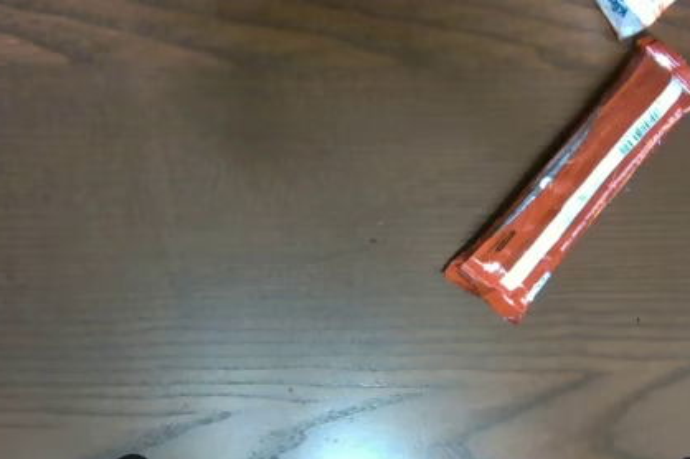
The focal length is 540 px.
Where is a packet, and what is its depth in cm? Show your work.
Position in the image: (504, 266)
Endpoints: (481, 296), (682, 58)
Size in pixels = sqrt((682 - 481)^2 + (296 - 58)^2) = 312 px
Real size: about 17.2 cm
Distance from the camera = focal length * real size / size in pixels = 540 * 17.2 / 312 = 29.8 cm
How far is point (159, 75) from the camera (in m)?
0.264
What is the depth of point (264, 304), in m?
0.287
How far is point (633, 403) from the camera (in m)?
0.343
